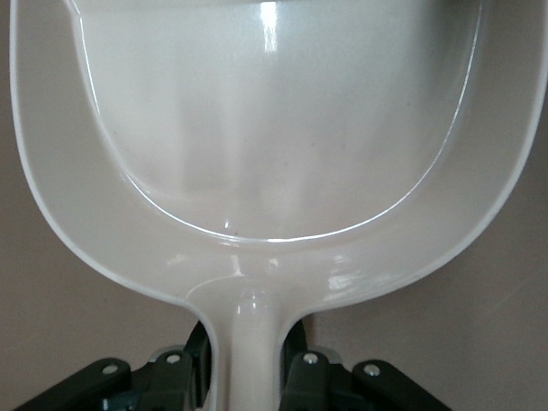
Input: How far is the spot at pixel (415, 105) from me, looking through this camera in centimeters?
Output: about 18.4 centimeters
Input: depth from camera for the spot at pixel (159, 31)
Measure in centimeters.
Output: about 19.5 centimeters
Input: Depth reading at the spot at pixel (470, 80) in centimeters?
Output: about 17.5 centimeters
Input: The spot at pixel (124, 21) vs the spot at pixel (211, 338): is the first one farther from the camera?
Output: yep
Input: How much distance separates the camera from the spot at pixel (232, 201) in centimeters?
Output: about 19.9 centimeters
